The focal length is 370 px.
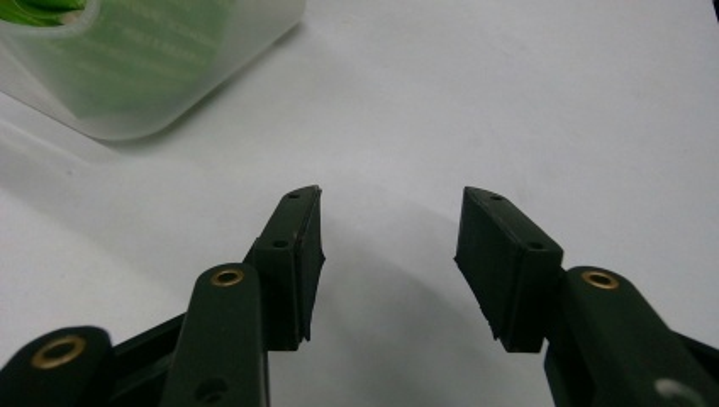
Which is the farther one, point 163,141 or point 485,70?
point 485,70

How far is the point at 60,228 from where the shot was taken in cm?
11.9

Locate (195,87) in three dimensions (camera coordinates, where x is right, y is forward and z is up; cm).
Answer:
(-6.3, 14.3, 4.5)

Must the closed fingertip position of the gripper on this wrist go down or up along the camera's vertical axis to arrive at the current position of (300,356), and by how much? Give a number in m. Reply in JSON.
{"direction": "down", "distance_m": 0.036}

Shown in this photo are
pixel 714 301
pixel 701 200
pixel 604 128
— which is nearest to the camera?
pixel 714 301

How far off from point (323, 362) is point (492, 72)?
0.545 ft

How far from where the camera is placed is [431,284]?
0.392 ft

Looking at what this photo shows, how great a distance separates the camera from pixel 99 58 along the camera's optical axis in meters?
0.106

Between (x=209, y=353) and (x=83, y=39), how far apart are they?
0.097 meters

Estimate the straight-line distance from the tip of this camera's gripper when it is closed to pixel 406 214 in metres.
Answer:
0.024

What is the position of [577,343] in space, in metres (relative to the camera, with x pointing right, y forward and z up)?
(0.038, 0.063, -0.024)

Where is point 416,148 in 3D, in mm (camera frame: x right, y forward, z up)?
(24, 155, 23)

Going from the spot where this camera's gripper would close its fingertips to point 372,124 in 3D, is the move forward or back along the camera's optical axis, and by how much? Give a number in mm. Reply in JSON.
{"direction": "forward", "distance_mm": 49}

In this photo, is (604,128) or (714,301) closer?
(714,301)

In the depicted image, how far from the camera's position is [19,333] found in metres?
0.099

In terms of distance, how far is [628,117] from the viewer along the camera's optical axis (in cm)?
18.2

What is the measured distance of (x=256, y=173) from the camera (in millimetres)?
140

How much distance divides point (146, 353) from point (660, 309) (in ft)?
0.490

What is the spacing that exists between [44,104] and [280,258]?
12.8 centimetres

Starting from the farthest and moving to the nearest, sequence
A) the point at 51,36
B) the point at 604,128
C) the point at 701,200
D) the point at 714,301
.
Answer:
the point at 604,128 → the point at 701,200 → the point at 714,301 → the point at 51,36

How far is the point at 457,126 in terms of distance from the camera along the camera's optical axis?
16.6 cm

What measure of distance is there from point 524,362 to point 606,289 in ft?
0.177

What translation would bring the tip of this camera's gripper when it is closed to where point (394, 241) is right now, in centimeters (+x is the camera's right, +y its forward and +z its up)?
(0.3, 1.5, -0.7)

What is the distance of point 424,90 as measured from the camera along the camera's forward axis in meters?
0.179

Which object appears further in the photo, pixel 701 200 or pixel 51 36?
pixel 701 200

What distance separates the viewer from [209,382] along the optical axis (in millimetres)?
48

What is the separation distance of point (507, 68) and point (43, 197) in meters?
0.213
